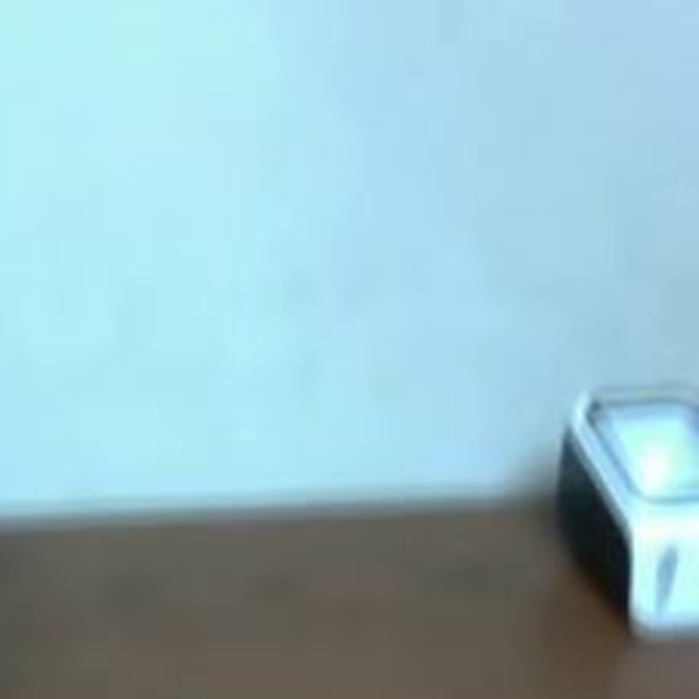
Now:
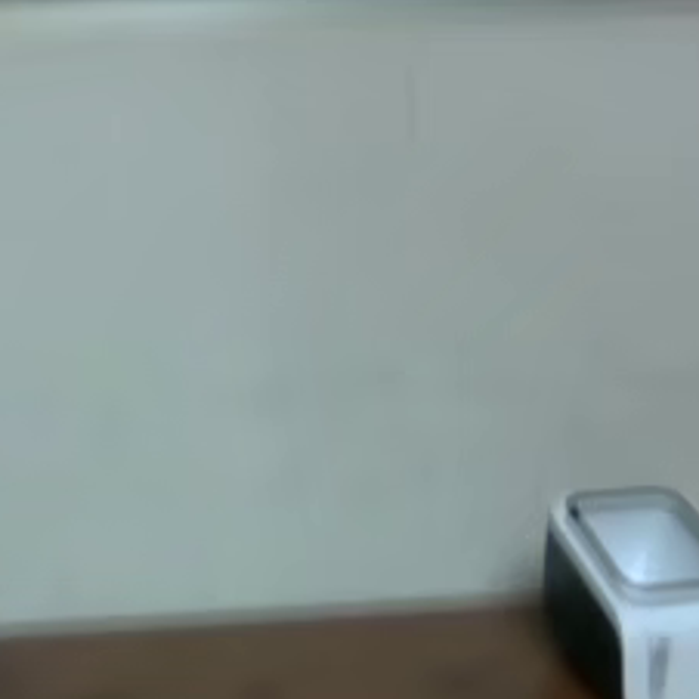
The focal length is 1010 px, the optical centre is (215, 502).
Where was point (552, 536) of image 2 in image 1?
[568, 439]
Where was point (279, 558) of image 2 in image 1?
[298, 453]
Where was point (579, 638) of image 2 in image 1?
[591, 542]
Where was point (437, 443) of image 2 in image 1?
[460, 342]
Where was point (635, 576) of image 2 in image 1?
[648, 486]
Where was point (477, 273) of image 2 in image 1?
[510, 168]
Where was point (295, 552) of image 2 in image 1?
[314, 448]
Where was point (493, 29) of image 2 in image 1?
out of view
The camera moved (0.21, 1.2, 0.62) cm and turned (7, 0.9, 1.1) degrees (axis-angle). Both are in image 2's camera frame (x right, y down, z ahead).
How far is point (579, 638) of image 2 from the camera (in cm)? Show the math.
In image 1: (591, 542)
Lens distortion: small
Without the rotation = (591, 542) rotated by (-7, -0.9, -1.1) degrees = (579, 659)
Parallax in y = 659 - 638 = 21 px
Pixels from centre = 659 - 502 = 157 px
Depth = (focal length · move down - pixels from centre · move ahead) / parallax = (1010 · 1.2 - 157 · 0.62) / 21 = (1212 - 97.34) / 21 = 1114.66 / 21 = 53.1 cm
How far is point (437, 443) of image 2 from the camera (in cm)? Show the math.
In image 1: (460, 342)
Lens distortion: small
Without the rotation = (460, 342) rotated by (-7, -0.9, -1.1) degrees = (439, 463)
Parallax in y = 463 - 443 = 20 px
Pixels from centre = 463 - 502 = -39 px
Depth = (focal length · move down - pixels from centre · move ahead) / parallax = (1010 · 1.2 - (-39) · 0.62) / 20 = (1212 - (-24.18)) / 20 = 1236.18 / 20 = 61.8 cm
